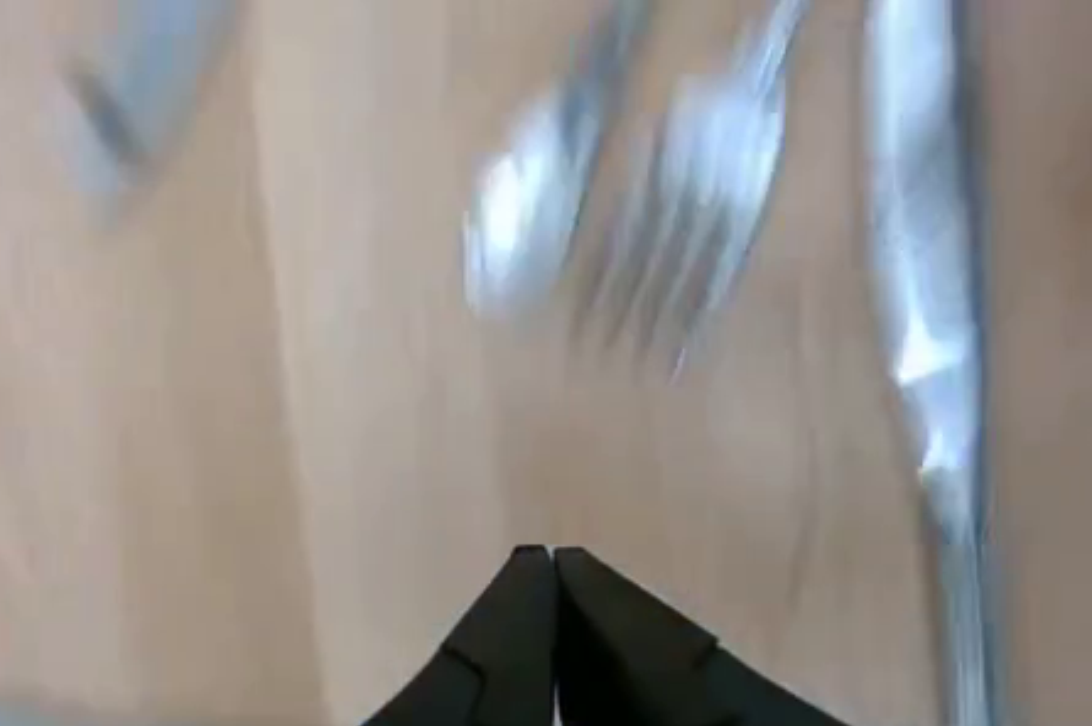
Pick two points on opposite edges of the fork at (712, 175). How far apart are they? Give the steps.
True size ≈ 3.0 cm
Edge pixels: (640, 146), (765, 196)
Size in the image = √((765 − 640)² + (196 − 146)²) = 135 px
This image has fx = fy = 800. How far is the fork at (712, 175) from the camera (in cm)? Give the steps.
Depth = focal length × true size / size in the image = 800 × 3.0 / 135 = 17.8 cm
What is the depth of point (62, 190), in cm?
19.9
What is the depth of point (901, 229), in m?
0.172
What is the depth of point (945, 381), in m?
0.170
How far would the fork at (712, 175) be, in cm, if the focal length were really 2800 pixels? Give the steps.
Depth = focal length × true size / size in the image = 2800 × 3.0 / 135 = 62.2 cm
